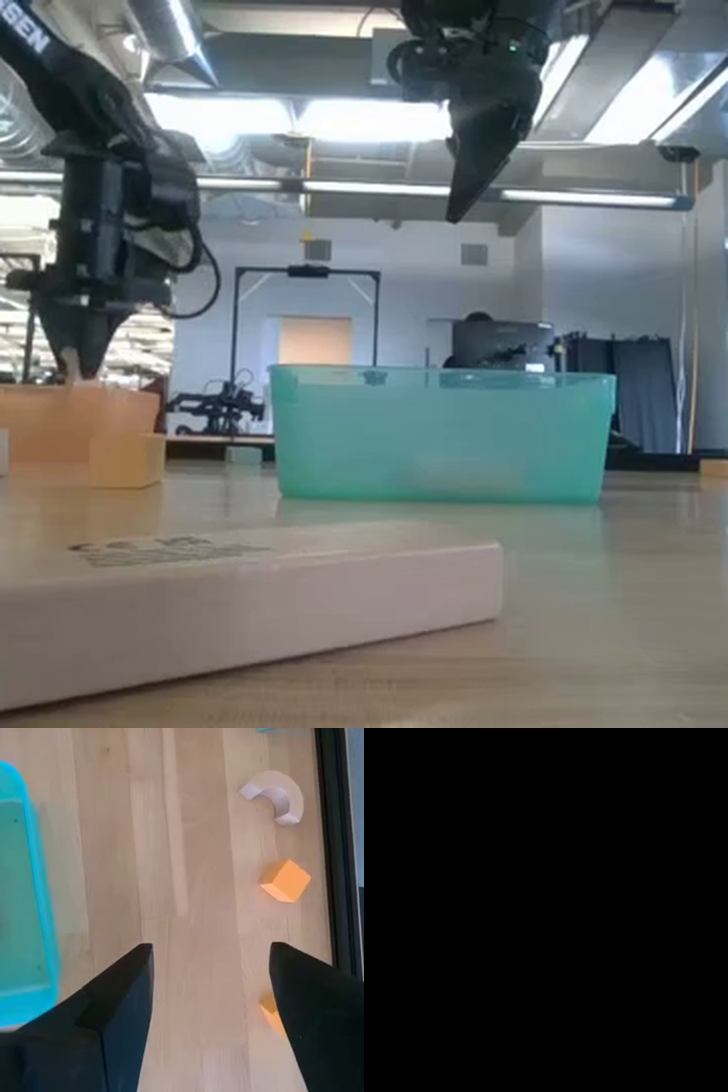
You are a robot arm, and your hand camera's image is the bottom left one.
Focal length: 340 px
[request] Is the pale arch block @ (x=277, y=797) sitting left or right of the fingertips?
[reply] I'd say right.
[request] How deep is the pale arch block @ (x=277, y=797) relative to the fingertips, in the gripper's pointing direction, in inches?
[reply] The pale arch block @ (x=277, y=797) is 9.6 inches ahead.
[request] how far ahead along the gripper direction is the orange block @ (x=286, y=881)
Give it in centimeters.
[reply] Something like 20.5 centimeters.
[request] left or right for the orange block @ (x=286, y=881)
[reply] Right.
